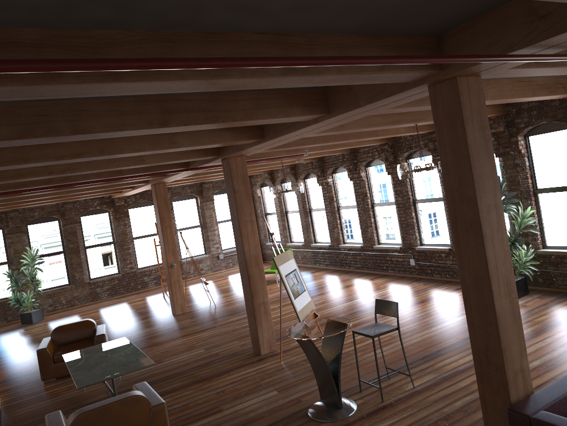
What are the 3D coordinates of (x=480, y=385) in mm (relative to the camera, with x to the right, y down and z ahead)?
(1578, 1564, 3932)

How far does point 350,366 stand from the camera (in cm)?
651

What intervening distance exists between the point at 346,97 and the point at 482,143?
1.39 metres

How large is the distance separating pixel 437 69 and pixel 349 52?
31.6 inches

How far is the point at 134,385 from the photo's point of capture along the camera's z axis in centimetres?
550

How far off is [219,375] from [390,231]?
20.8 feet

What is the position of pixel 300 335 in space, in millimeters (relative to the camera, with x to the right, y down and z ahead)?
(178, 1522, 5156)

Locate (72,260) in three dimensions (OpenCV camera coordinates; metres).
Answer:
(-6.38, 2.11, 14.81)

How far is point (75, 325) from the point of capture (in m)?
8.70

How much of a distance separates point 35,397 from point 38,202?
6668mm

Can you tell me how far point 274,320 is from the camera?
9451 mm

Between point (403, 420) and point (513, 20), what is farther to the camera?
point (403, 420)

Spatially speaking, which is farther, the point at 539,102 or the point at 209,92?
the point at 539,102

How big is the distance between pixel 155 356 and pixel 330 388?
13.9ft

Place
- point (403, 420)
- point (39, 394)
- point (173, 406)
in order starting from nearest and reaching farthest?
point (403, 420) → point (173, 406) → point (39, 394)

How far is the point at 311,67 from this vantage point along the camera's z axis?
306cm

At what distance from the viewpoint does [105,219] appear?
1554 centimetres

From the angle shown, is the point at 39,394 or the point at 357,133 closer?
the point at 39,394

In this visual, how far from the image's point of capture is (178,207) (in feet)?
54.9

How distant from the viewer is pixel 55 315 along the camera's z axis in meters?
14.0

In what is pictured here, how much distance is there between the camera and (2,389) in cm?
801

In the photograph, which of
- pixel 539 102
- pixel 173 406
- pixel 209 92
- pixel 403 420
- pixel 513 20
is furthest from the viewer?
pixel 539 102

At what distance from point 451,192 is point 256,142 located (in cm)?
308
